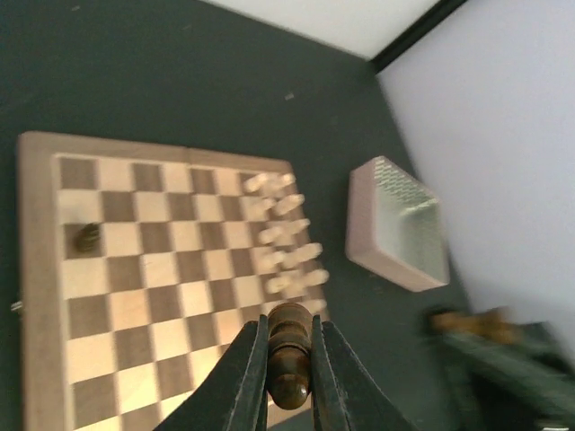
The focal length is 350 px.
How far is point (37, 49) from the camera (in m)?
0.348
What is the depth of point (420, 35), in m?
0.766
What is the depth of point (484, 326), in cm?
17.8
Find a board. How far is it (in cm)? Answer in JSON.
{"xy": [132, 318], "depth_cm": 29.0}
